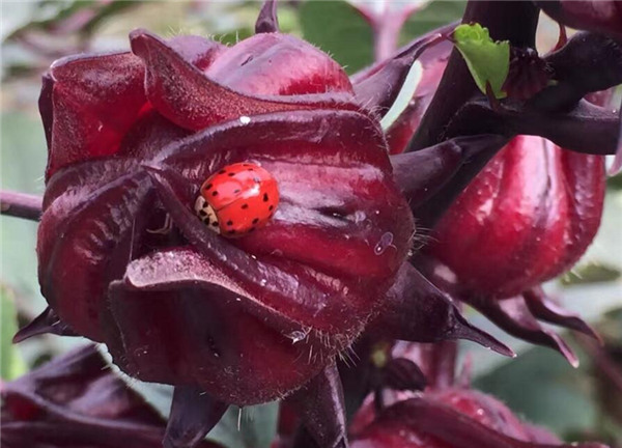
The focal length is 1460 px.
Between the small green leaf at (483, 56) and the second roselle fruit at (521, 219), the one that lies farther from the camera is the second roselle fruit.
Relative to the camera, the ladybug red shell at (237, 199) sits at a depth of 11.3 cm.
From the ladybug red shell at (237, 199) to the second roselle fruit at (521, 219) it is 5.4 cm.
